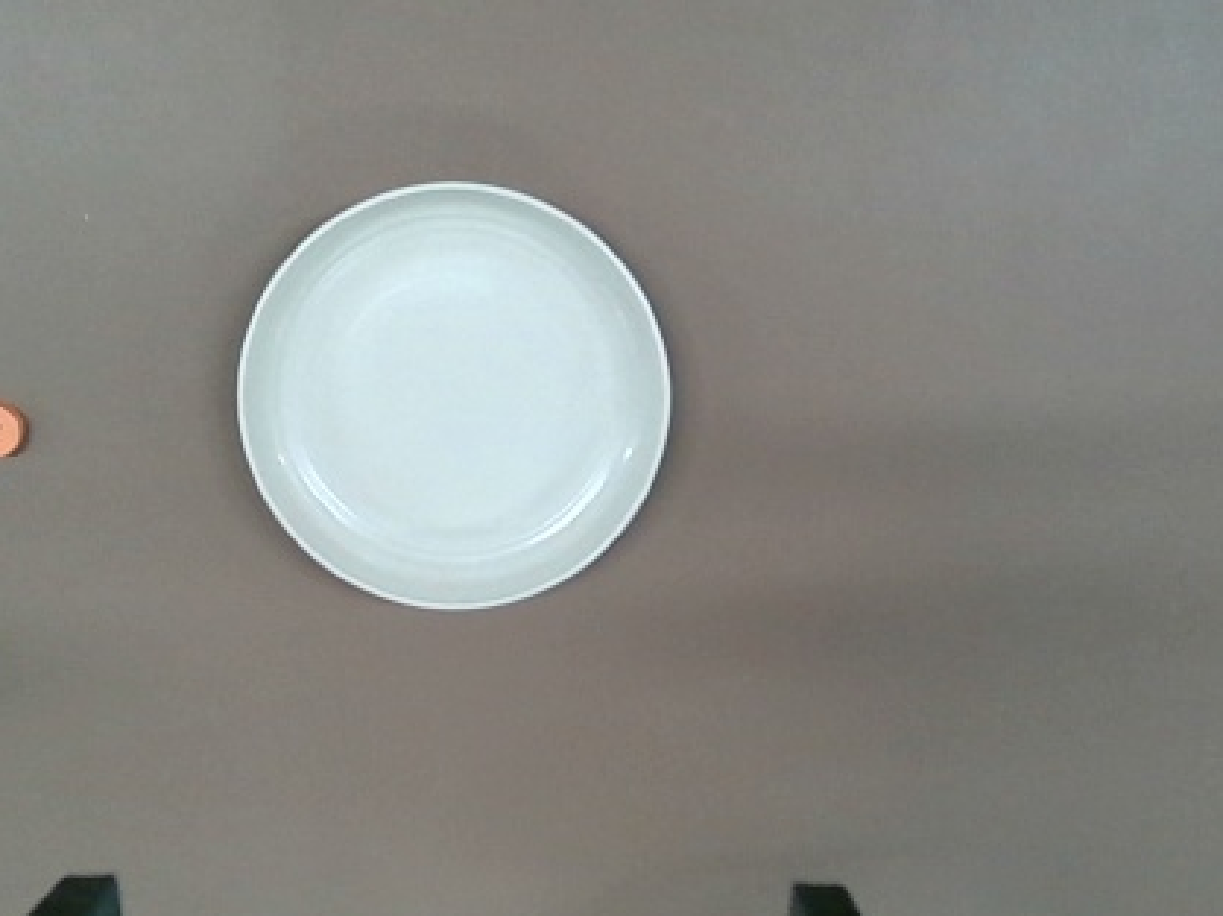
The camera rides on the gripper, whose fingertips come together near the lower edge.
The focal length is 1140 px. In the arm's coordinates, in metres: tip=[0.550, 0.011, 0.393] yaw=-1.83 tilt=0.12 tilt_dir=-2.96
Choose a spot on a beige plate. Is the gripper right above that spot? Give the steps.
Beige plate: pixel (454, 396)
Where the gripper would land: (465, 435)
Error right in the picture ~ -0.004 m
Error up in the picture ~ 0.020 m
Picture right, in the arm's axes = (cos(yaw), sin(yaw)) = (cos(-1.83), sin(-1.83)) = (-0.256, -0.967)
Picture up, in the arm's axes = (-sin(yaw), cos(yaw)) = (0.967, -0.256)
Move = error right * picture right + error up * picture up = -0.004 * (-0.256, -0.967) + 0.020 * (0.967, -0.256) = (0.020, -0.001) m
Target = tip + move = (0.550, 0.011) + (0.020, -0.001) = (0.570, 0.010) m
Distance to move = sqrt(0.020**2 + (-0.001)**2) = 0.02002 m
Lined up (within 0.02 m)? 0.02002 >= 0.02, so no
